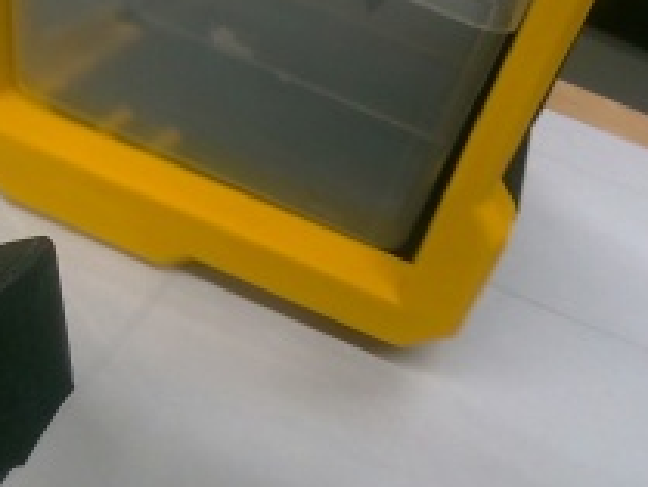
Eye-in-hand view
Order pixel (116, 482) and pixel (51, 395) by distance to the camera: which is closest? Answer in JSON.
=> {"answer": "pixel (51, 395)"}
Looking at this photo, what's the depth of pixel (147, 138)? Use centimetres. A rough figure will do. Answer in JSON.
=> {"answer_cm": 17}
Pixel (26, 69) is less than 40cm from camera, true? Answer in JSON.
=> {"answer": true}
